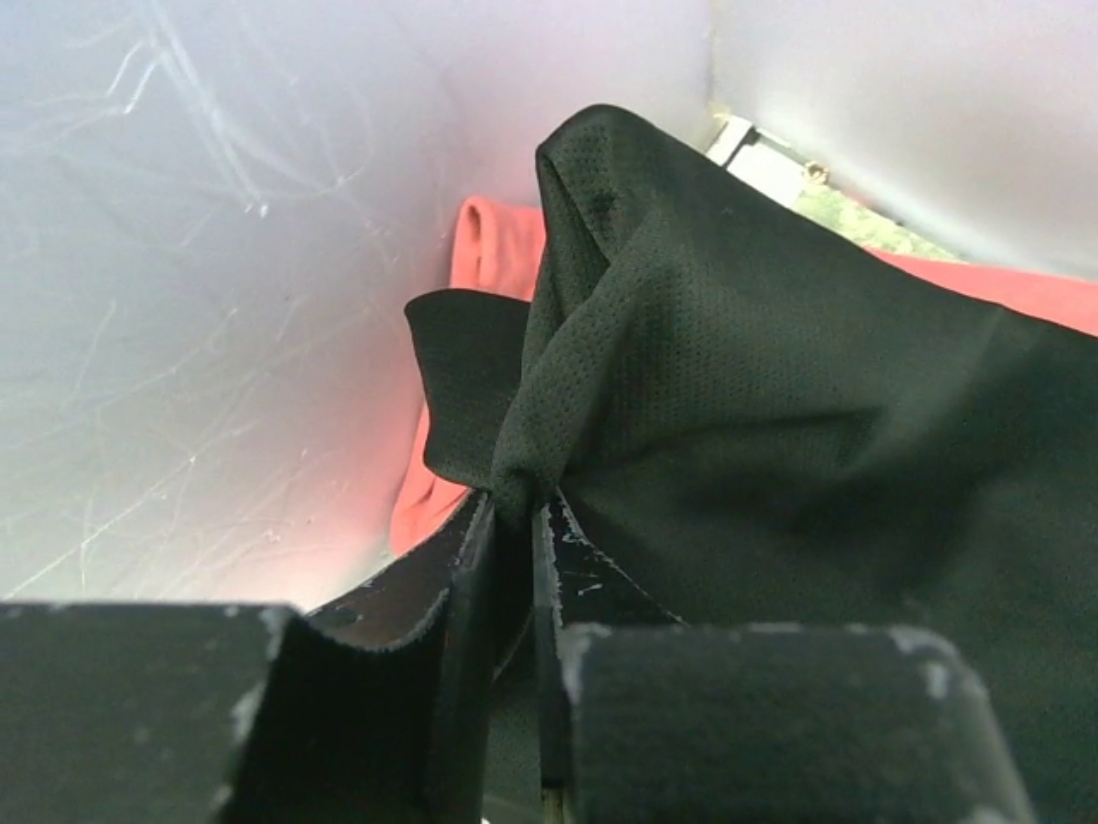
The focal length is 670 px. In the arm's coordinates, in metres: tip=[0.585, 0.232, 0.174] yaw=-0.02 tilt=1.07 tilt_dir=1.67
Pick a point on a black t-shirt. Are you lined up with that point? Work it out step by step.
Black t-shirt: at (755, 430)
Going straight down, the gripper lands at: (519, 496)
Error right in the image ≈ 0.056 m
Error up in the image ≈ 0.022 m
Image right, in the arm's axes = (cos(yaw), sin(yaw)) = (cos(-0.02), sin(-0.02)) = (1.000, -0.020)
Image up, in the arm's axes = (-sin(yaw), cos(yaw)) = (0.020, 1.000)
Move = error right × image right + error up × image up = 0.056 × (1.000, -0.020) + 0.022 × (0.020, 1.000) = (0.056, 0.021) m
New position = tip + move = (0.585, 0.232) + (0.056, 0.021) = (0.641, 0.253) m
Distance to move = √(0.056² + 0.021²) = 0.060 m
Lined up (within 0.02 m)? 0.060 ≥ 0.02, so no
